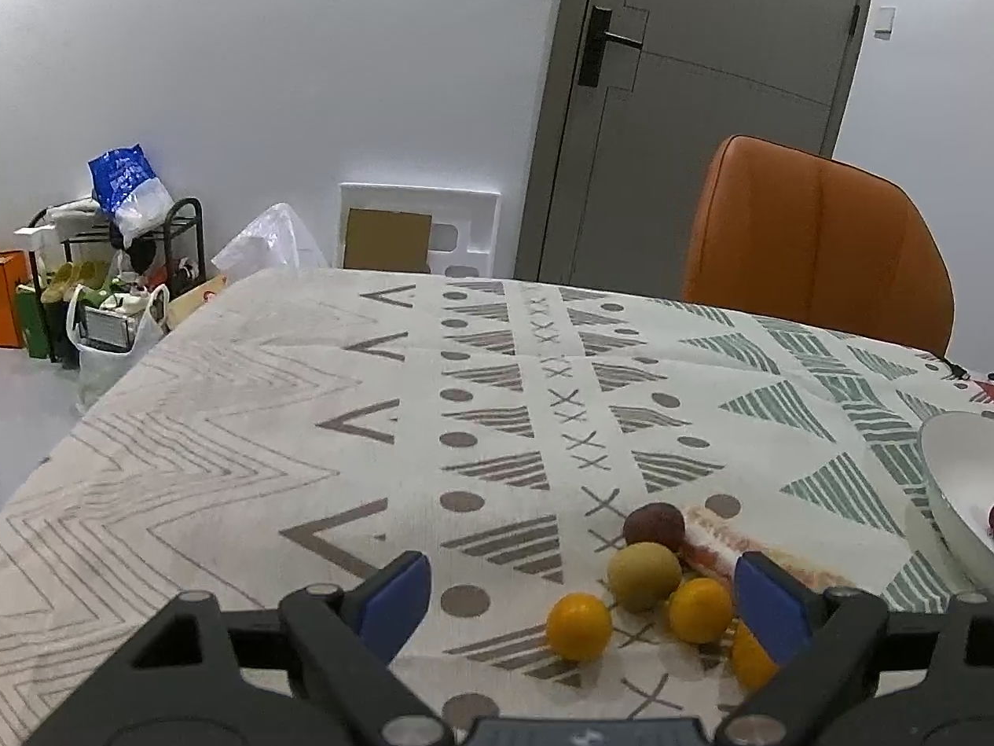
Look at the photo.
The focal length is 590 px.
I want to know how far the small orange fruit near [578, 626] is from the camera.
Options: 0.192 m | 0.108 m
0.192 m
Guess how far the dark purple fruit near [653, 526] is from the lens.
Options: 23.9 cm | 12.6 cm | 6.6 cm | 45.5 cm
23.9 cm
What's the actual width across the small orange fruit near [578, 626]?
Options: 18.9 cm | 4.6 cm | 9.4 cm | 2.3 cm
2.3 cm
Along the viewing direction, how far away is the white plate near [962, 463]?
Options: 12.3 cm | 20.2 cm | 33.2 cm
33.2 cm
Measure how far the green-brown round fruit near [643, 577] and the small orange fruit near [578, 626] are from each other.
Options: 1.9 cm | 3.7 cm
3.7 cm
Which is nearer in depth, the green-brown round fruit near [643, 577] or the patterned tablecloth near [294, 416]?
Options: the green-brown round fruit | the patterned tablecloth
the green-brown round fruit
